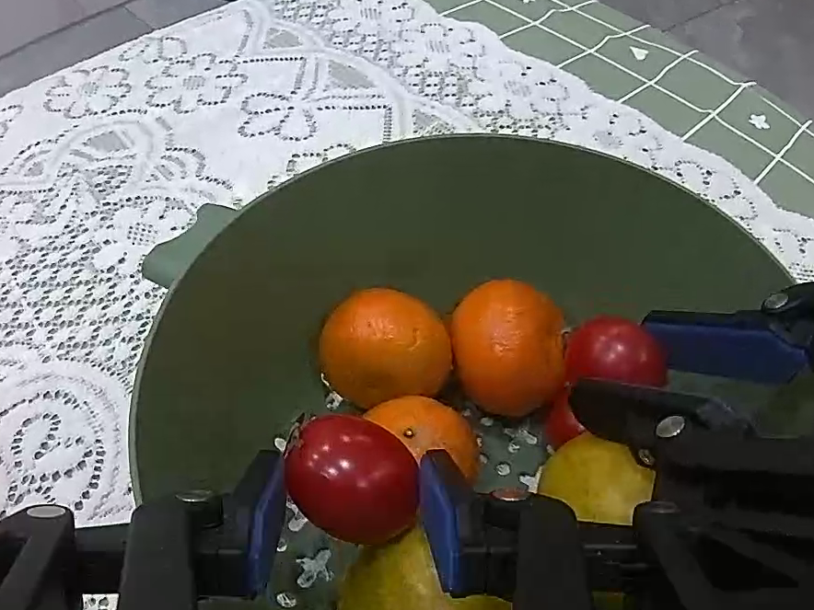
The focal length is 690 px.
Q: If you nudge a selection box from the small red tomato at (x=604, y=348) to the orange at (x=384, y=348) on this image using arrow keys, do you press left or right?
A: Left
Q: If you sort the small red tomato at (x=604, y=348) and the orange at (x=384, y=348) by negative x ascending, which is at index 0, the small red tomato at (x=604, y=348) or the orange at (x=384, y=348)?
A: The small red tomato
